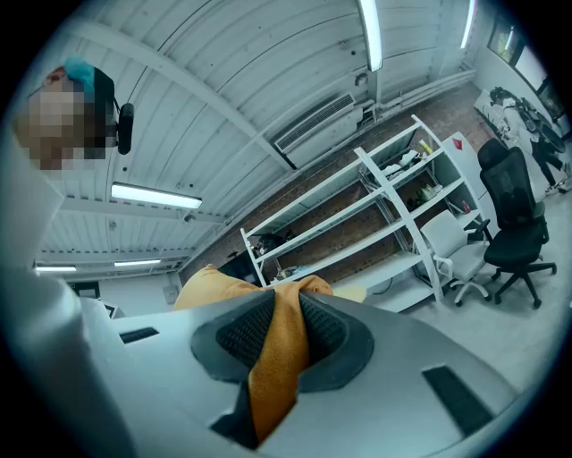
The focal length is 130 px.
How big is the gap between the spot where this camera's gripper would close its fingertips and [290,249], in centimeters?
228.8

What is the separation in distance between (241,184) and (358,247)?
2.266 metres

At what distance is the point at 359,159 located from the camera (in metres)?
1.394

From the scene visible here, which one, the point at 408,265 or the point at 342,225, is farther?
the point at 342,225

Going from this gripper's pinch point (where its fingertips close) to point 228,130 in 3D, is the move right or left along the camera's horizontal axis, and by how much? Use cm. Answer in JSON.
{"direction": "left", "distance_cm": 71.7}

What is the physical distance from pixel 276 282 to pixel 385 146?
226.7cm

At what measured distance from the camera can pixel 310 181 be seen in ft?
7.717

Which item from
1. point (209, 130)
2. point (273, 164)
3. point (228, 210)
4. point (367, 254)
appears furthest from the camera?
point (228, 210)

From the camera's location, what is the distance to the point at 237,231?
3.110 meters

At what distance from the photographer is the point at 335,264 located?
2071mm

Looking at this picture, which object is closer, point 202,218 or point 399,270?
point 399,270

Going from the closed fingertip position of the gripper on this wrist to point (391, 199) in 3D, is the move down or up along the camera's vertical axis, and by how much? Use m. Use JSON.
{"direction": "up", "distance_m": 0.351}

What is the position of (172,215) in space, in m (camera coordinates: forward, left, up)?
(2.071, 2.104, 0.228)

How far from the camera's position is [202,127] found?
1218 mm

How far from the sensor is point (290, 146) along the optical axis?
1755mm

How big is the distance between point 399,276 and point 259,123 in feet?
9.498

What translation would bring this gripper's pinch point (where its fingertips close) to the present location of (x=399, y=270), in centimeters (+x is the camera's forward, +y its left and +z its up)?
(105.8, -122.5, -40.8)

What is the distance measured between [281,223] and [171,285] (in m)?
5.339

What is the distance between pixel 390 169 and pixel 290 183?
5.576ft

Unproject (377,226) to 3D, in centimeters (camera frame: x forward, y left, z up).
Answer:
(181.9, -137.9, 1.1)

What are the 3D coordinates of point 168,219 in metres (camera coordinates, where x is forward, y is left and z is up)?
(1.988, 2.109, 0.142)

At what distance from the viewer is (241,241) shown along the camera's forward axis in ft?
9.912

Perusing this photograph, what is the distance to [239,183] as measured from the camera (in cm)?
247.0

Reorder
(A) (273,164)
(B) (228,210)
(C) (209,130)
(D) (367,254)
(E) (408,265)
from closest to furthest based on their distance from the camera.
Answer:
(E) (408,265), (C) (209,130), (D) (367,254), (A) (273,164), (B) (228,210)

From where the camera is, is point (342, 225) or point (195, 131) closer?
point (195, 131)

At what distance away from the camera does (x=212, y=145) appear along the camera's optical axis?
149.5cm

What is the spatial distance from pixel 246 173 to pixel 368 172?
204.8cm
